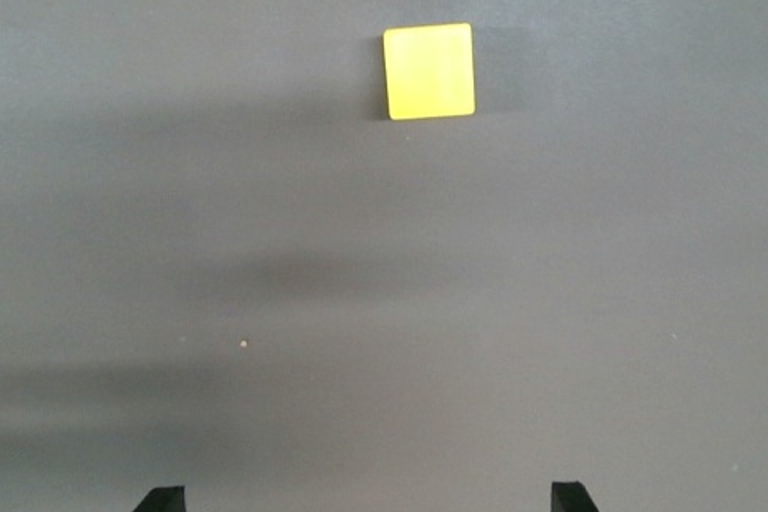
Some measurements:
What's the distance from my viewpoint to the yellow block at (x=429, y=60)?
A: 150 centimeters
B: 72 centimeters
C: 17 centimeters
D: 35 centimeters

D

Let me know whether the yellow block at (x=429, y=60) exceeds 9.1 centimeters in width.
A: Yes
B: No

B

